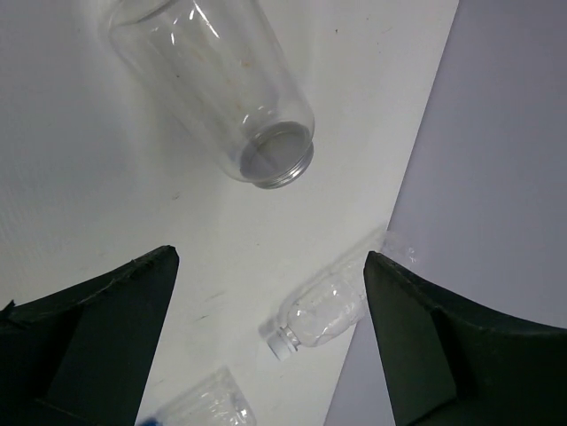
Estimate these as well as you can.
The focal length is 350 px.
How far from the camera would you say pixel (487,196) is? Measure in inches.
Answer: About 13.9 in.
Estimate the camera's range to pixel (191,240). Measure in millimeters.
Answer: About 287 mm.
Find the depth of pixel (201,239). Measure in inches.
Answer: About 11.5 in.
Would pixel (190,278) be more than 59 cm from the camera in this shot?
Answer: No.
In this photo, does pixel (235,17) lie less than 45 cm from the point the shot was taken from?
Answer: Yes.
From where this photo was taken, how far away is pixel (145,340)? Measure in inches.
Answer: About 4.7 in.
